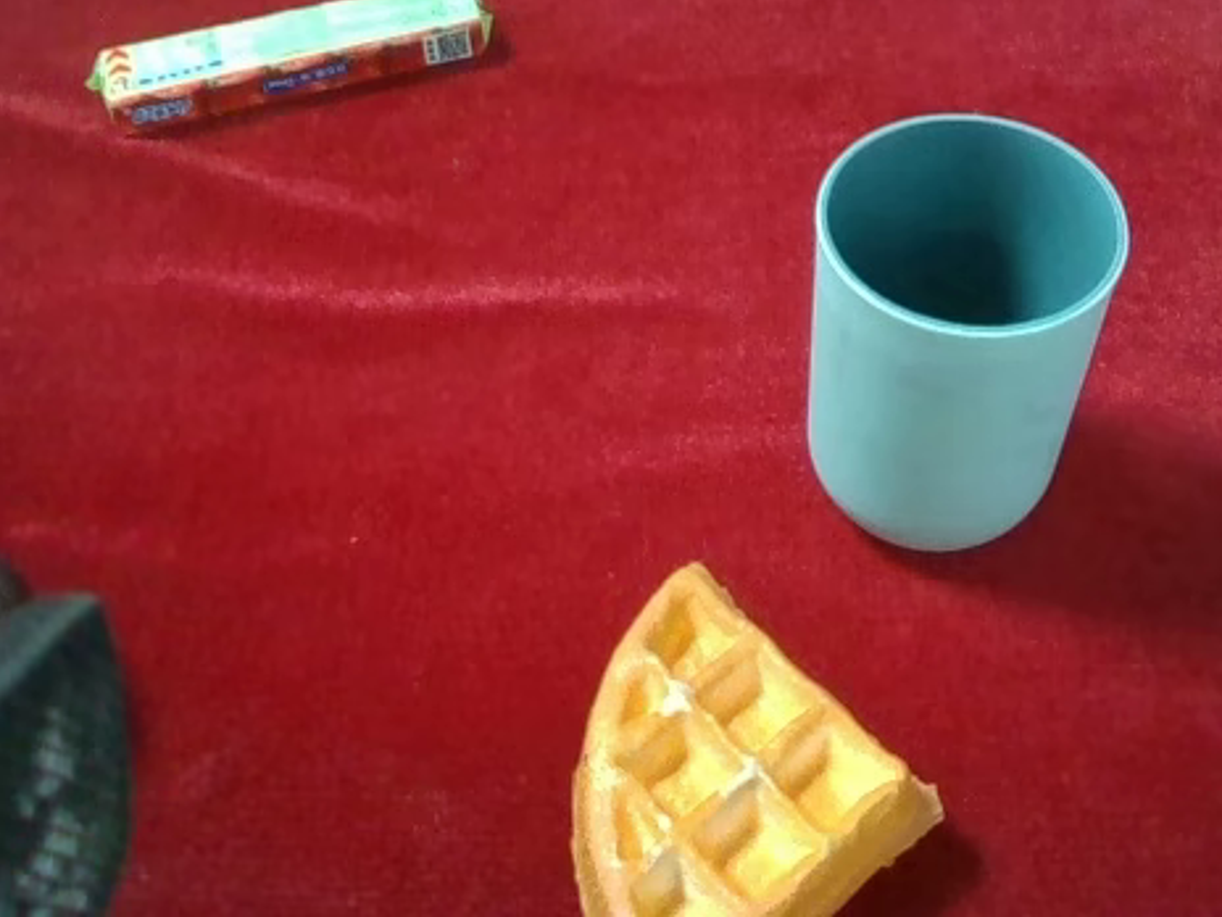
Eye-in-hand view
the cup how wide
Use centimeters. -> 6.7
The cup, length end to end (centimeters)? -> 11.3
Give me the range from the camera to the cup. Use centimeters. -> 42.1
